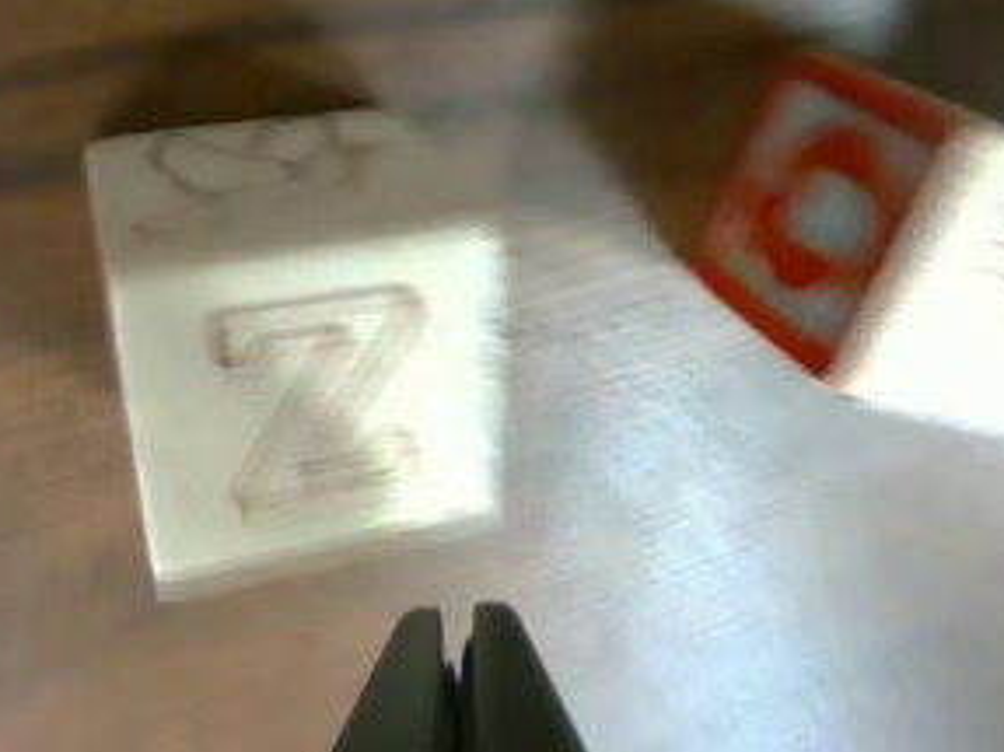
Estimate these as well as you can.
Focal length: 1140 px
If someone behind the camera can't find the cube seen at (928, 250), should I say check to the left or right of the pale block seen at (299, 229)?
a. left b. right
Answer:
b
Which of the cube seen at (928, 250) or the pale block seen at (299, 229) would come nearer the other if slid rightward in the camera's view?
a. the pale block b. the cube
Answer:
a
